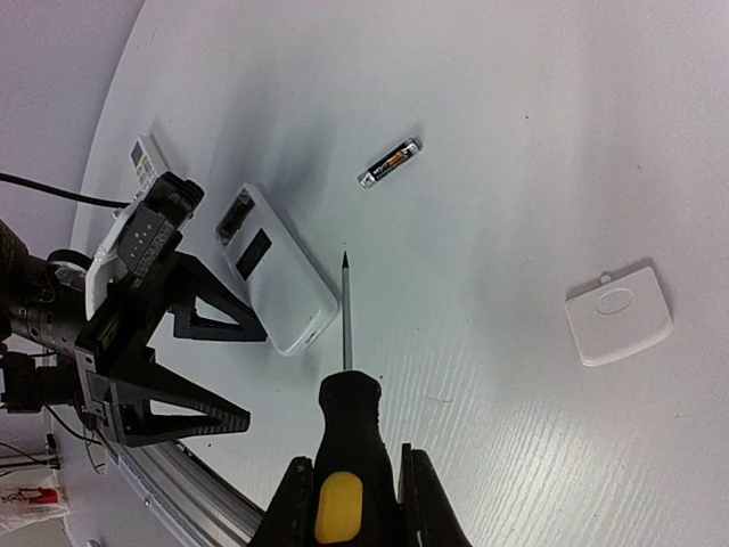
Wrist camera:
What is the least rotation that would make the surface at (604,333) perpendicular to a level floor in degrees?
Roughly 88°

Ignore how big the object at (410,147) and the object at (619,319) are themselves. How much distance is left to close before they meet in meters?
Roughly 0.120 m

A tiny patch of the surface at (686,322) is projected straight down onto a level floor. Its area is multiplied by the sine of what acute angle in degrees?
Roughly 90°

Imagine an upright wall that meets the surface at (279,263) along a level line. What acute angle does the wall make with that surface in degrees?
Roughly 89°

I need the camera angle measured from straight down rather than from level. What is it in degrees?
Roughly 33°

